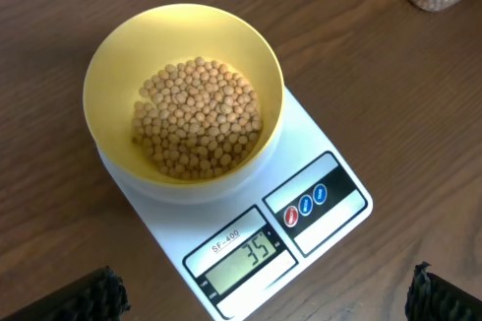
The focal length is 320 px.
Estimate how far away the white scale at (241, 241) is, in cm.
24.5
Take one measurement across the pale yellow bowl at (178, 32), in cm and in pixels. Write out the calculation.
Actual size ≈ 11.8 cm
Opposite edges: (84, 95), (282, 95)
Size in the image = 282 - 84 = 198 px
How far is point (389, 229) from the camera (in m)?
0.268
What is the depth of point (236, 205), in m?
0.240
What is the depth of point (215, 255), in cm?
23.2
